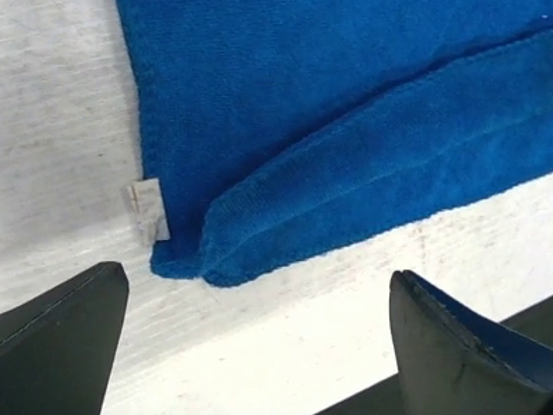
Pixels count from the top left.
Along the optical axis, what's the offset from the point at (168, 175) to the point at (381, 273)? 69 mm
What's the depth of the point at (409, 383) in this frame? 125 mm
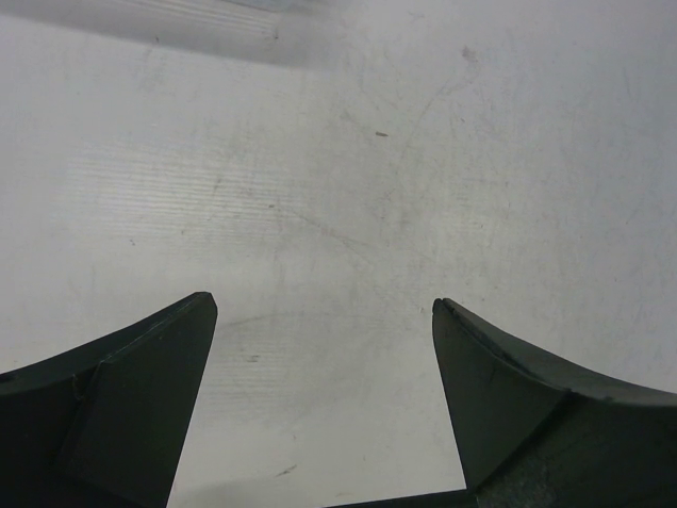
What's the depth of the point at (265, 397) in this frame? 358 mm
